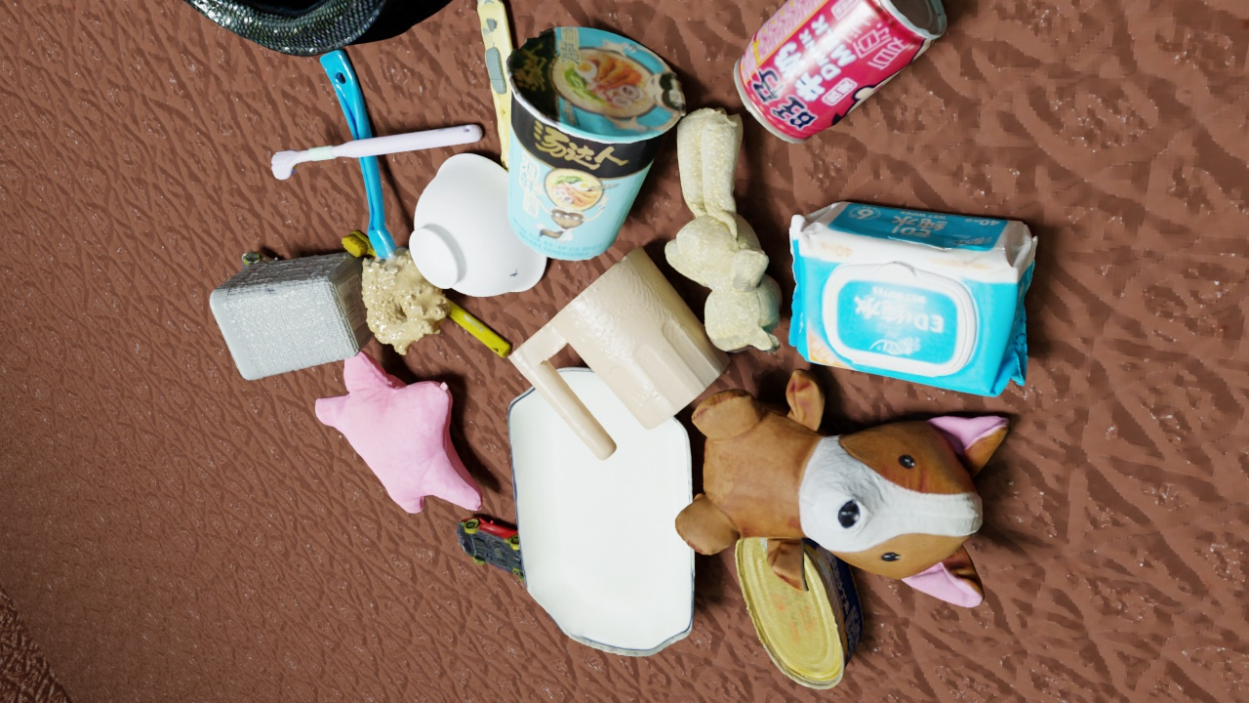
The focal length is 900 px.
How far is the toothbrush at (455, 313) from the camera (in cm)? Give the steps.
Edge pixels: (346, 235), (511, 350)
Real size across the view ≈ 17.7 cm
Size in pixels = √((511 − 346)² + (350 − 235)²) = 201 px
Distance = focal length × real size ÷ size in pixels = 900 × 17.7 ÷ 201 = 79.3 cm
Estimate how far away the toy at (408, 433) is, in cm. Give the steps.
Edge pixels: (344, 360), (480, 508)
Real size across the view ≈ 19.4 cm
Size in pixels = √((480 − 344)² + (508 − 360)²) = 201 px
Distance = focal length × real size ÷ size in pixels = 900 × 19.4 ÷ 201 = 86.9 cm
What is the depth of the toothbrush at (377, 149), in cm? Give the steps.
Edge pixels: (270, 168), (483, 132)
Real size across the view ≈ 16.9 cm
Size in pixels = √((483 − 270)² + (168 − 132)²) = 216 px
Distance = focal length × real size ÷ size in pixels = 900 × 16.9 ÷ 216 = 70.4 cm
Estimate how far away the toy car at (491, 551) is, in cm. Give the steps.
Edge pixels: (458, 523), (524, 578)
Real size across the view ≈ 8.6 cm
Size in pixels = √((524 − 458)² + (578 − 523)²) = 86 px
Distance = focal length × real size ÷ size in pixels = 900 × 8.6 ÷ 86 = 90.0 cm
